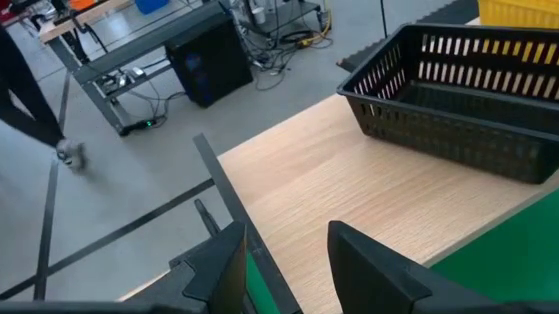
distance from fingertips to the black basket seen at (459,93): 26.9 centimetres.
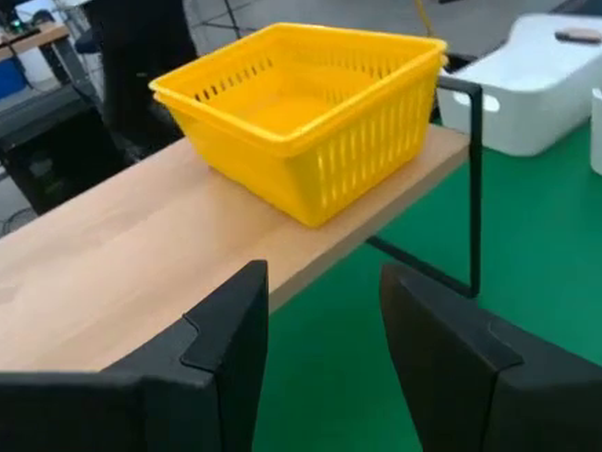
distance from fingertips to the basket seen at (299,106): 24.5 centimetres.
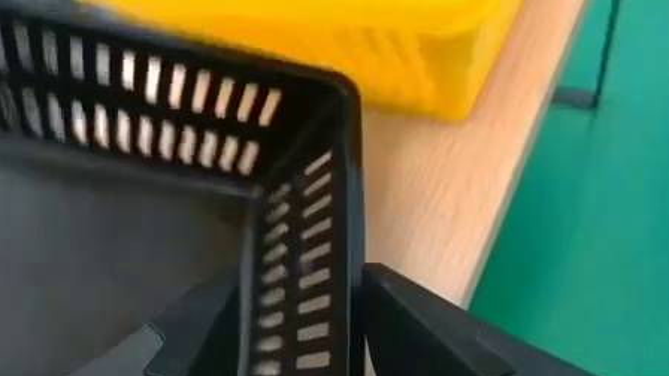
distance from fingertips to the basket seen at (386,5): 6.5 centimetres.
